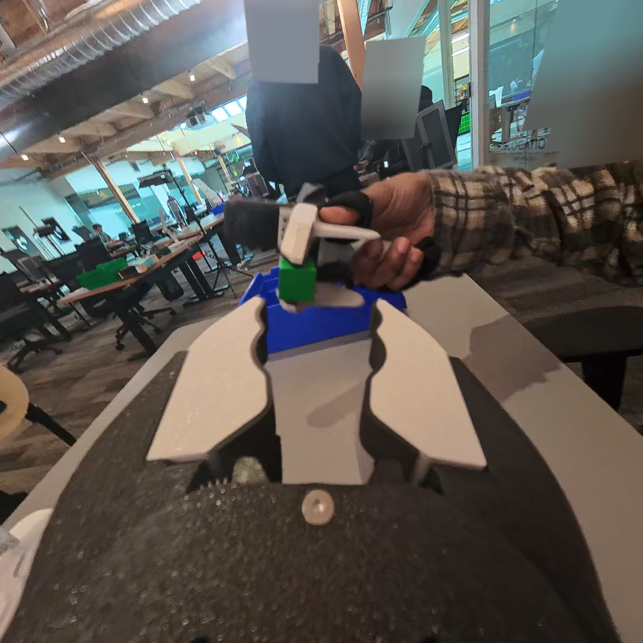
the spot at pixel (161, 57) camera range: 10.4 ft
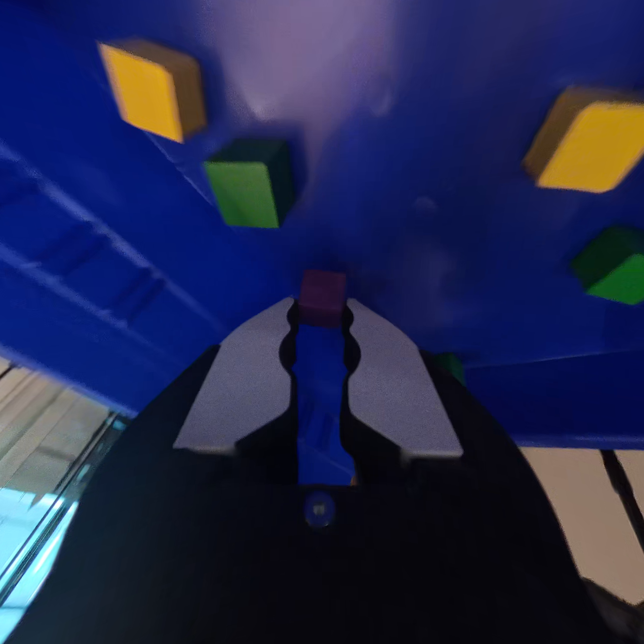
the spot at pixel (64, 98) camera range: 0.3 ft
